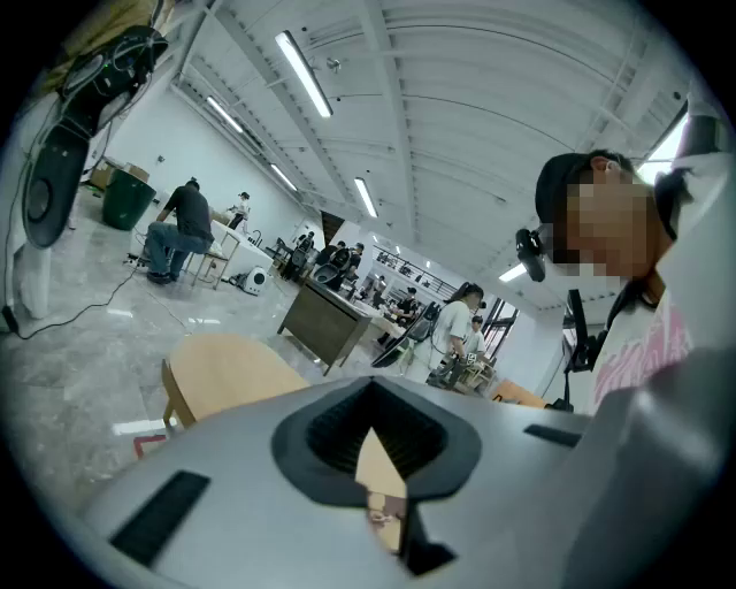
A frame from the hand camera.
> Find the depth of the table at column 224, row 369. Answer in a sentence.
The range from the camera to the table at column 224, row 369 is 0.48m.
